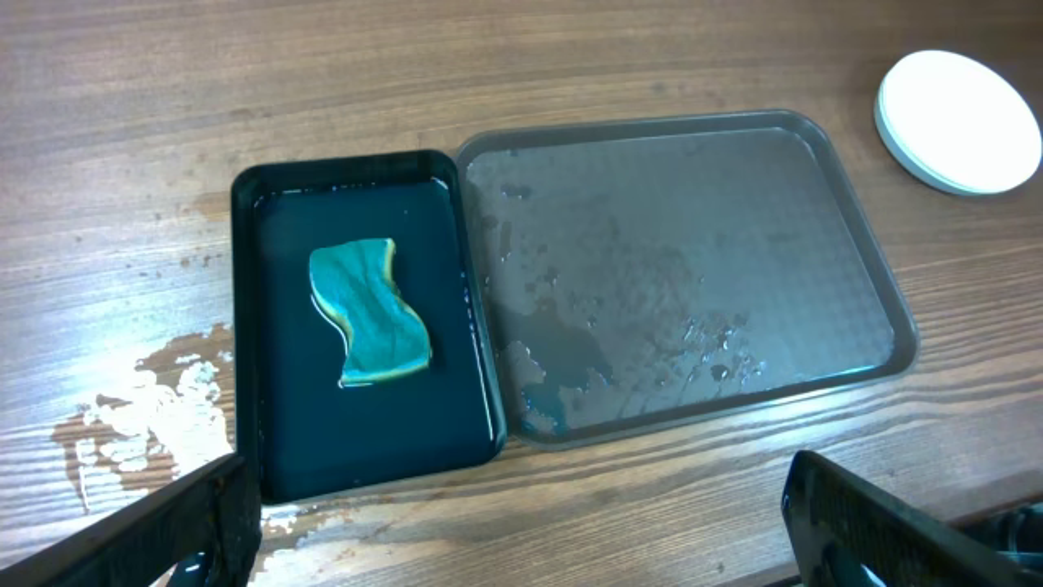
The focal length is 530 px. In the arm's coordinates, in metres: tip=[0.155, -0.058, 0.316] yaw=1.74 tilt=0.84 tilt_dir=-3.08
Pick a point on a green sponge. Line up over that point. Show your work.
Green sponge: at (360, 304)
Going straight down, the gripper lands at: (465, 499)
Gap right in the image ≈ -0.089 m
Gap up in the image ≈ 0.141 m
Image right, in the arm's axes = (cos(yaw), sin(yaw)) = (cos(1.74), sin(1.74)) = (-0.168, 0.986)
Image up, in the arm's axes = (-sin(yaw), cos(yaw)) = (-0.986, -0.168)
Move = gap right × image right + gap up × image up = -0.089 × (-0.168, 0.986) + 0.141 × (-0.986, -0.168) = (-0.124, -0.111) m
Goal = tip + move = (0.155, -0.058) + (-0.124, -0.111) = (0.031, -0.169) m
Length of the move = √((-0.124)² + (-0.111)²) = 0.166 m
Lined up before moving (within 0.02 m)? 0.166 ≥ 0.02, so no
